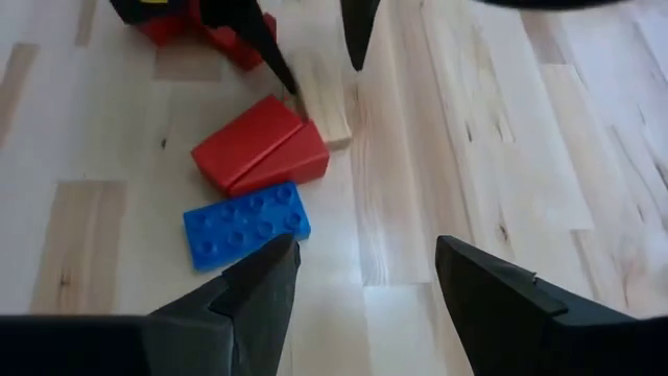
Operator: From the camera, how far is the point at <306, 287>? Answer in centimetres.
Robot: 19.8 centimetres.
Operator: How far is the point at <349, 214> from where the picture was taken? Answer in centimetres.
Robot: 21.9 centimetres.
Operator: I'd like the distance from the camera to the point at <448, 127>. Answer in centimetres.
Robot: 25.4 centimetres.
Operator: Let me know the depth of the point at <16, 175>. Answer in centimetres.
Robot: 19.6 centimetres.
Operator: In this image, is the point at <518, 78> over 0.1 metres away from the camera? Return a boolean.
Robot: True
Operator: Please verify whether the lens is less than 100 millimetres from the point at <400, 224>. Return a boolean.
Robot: False
